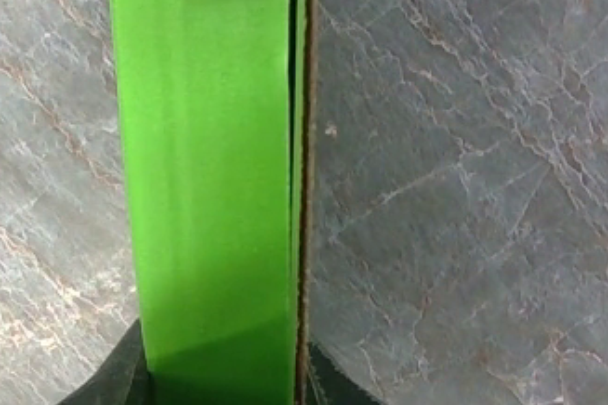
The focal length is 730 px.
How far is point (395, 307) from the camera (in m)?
0.197
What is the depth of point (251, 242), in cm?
9.8
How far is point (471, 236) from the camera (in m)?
0.191
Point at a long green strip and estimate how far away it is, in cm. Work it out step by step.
Position in the image: (209, 134)
Edge pixels: (130, 229), (299, 232)
Size in pixels = √((299 − 130)² + (232 − 229)²) = 169 px
Actual size ≈ 2.3 cm
Distance = focal length × actual size / size in pixels = 730 × 2.3 / 169 = 9.9 cm
